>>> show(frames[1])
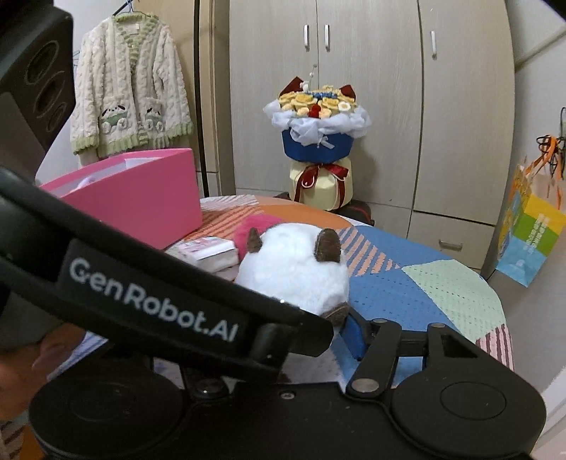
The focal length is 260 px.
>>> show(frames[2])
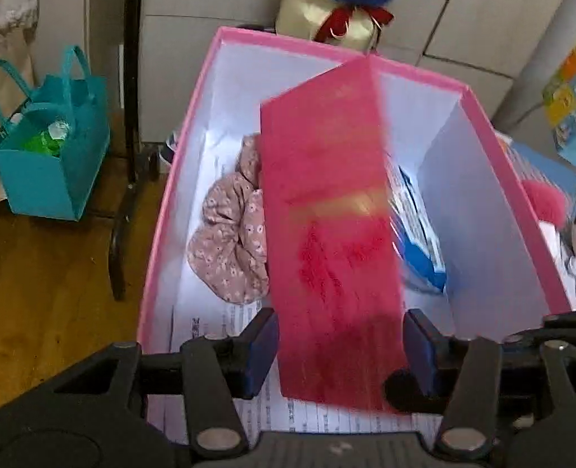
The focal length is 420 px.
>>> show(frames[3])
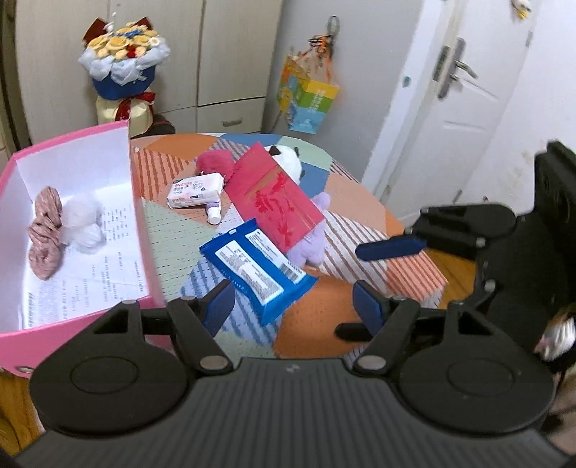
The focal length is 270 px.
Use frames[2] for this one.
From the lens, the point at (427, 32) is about 94.3 cm away.
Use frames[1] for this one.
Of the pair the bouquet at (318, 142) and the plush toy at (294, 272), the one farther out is the bouquet.
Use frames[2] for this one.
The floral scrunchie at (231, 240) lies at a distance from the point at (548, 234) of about 28.5 cm.
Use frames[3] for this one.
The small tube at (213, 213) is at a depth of 35.9 cm.
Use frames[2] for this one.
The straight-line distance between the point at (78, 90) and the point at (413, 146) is 82.9 cm.
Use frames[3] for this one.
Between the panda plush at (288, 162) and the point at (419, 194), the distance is 92.6 cm.
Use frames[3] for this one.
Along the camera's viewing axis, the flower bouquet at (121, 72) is 50.9 cm out.
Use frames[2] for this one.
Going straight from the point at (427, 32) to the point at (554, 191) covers 75.6 cm.
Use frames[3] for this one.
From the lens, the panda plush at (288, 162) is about 40.0 cm away.
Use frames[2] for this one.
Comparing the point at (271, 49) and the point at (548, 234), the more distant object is the point at (548, 234).
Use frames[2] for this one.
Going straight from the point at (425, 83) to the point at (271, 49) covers 12.5 cm.
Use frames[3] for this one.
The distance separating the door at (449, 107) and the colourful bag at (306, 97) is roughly 51.8 cm.
